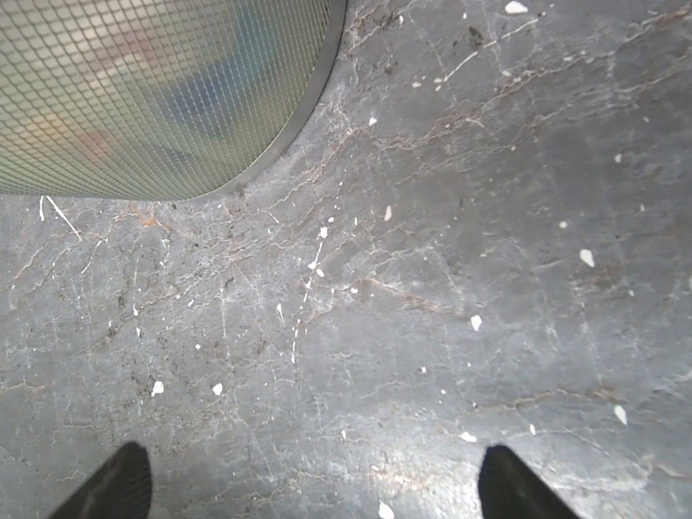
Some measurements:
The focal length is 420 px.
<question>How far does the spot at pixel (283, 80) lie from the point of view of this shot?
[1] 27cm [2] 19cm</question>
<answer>[2] 19cm</answer>
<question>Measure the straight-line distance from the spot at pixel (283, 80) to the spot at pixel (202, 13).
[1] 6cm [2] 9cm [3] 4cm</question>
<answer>[1] 6cm</answer>
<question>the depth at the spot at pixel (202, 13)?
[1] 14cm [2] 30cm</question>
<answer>[1] 14cm</answer>
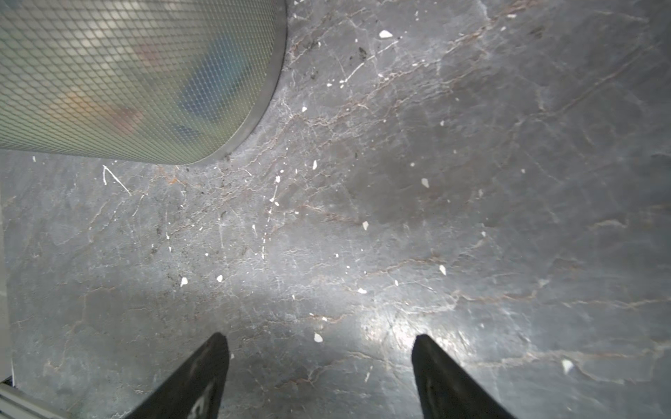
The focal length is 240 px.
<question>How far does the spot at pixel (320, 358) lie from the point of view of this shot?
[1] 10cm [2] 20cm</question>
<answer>[2] 20cm</answer>
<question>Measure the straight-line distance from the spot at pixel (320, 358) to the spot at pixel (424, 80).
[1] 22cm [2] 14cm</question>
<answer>[1] 22cm</answer>
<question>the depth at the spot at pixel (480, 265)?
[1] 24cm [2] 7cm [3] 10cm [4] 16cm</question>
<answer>[4] 16cm</answer>
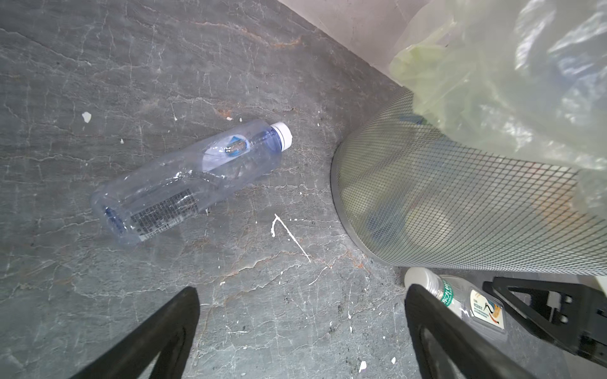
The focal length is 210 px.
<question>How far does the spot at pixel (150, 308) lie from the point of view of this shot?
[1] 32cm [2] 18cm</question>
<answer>[2] 18cm</answer>
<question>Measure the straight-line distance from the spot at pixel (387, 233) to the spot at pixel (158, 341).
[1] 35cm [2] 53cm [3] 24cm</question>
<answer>[3] 24cm</answer>
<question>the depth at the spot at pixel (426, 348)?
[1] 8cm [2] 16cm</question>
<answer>[1] 8cm</answer>
